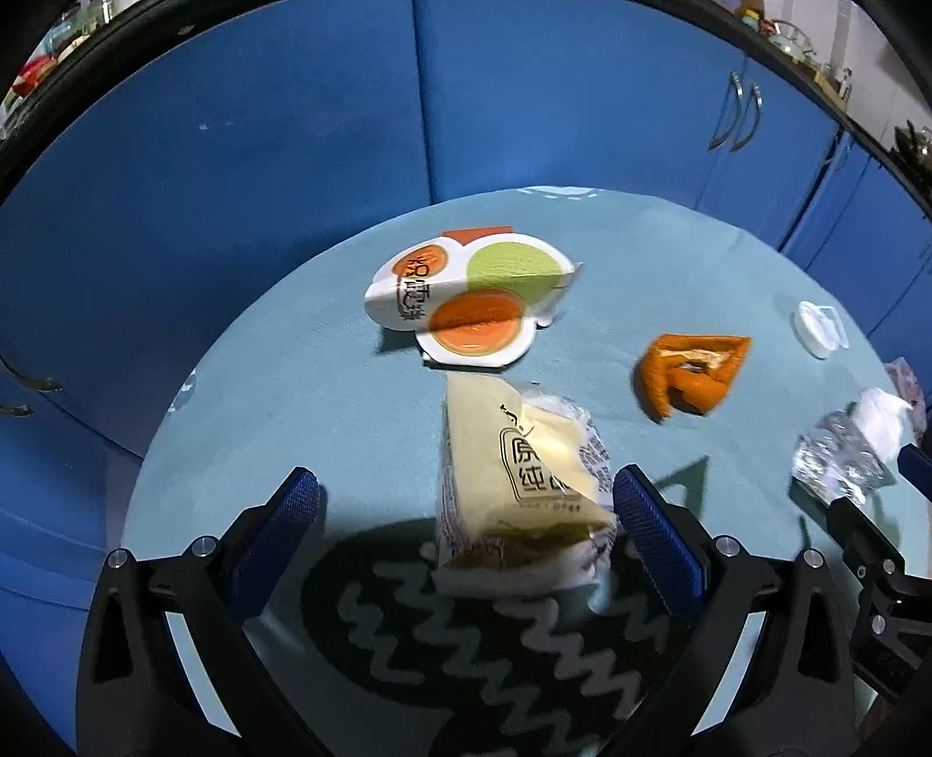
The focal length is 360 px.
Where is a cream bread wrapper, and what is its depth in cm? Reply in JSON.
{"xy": [519, 495], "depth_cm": 9.3}
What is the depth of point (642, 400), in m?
0.136
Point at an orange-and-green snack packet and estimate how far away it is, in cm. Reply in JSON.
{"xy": [472, 297], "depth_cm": 13.2}
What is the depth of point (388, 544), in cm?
11.1
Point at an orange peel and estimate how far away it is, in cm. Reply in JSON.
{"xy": [691, 373], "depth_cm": 12.8}
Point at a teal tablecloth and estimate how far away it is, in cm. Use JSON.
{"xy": [280, 361], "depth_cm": 15.2}
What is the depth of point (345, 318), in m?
0.163
